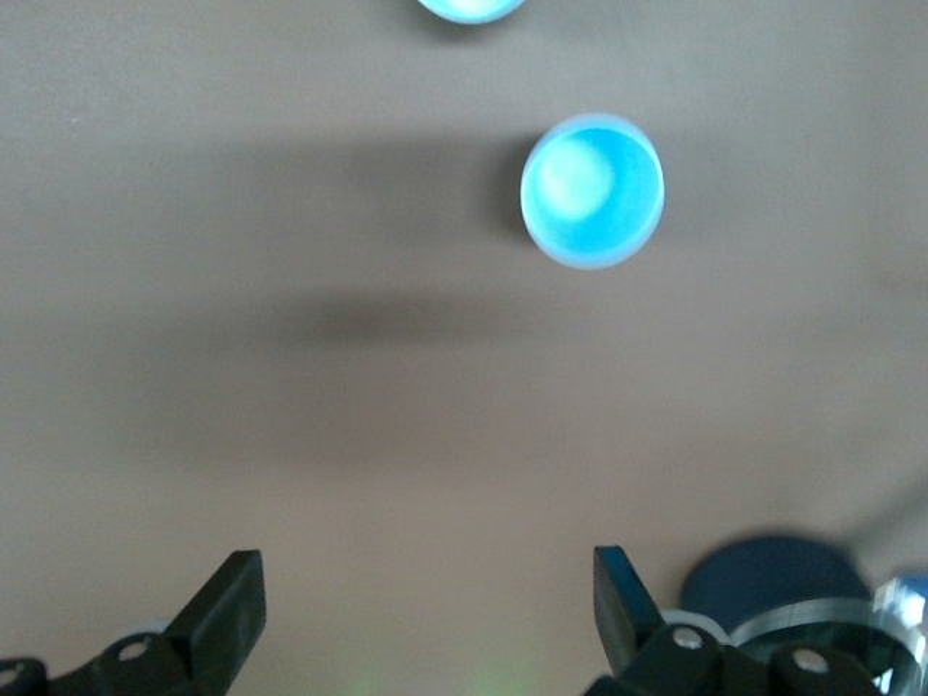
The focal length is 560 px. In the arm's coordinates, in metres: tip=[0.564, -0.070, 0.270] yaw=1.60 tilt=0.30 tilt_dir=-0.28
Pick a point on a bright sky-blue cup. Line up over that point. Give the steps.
Bright sky-blue cup: at (590, 174)
Spot straight below the gripper: (482, 288)
Gap right in the picture ≈ 0.070 m
Gap up in the picture ≈ 0.082 m
Picture right, in the arm's axes = (cos(yaw), sin(yaw)) = (cos(1.60), sin(1.60)) = (-0.029, 1.000)
Picture up, in the arm's axes = (-sin(yaw), cos(yaw)) = (-1.000, -0.029)
Move = gap right × picture right + gap up × picture up = 0.070 × (-0.029, 1.000) + 0.082 × (-1.000, -0.029) = (-0.084, 0.068) m
Target = tip + move = (0.564, -0.070) + (-0.084, 0.068) = (0.480, -0.002) m
Length of the move = √((-0.084)² + 0.068²) = 0.108 m
Lined up before the move (within 0.02 m)? 0.108 ≥ 0.02, so no
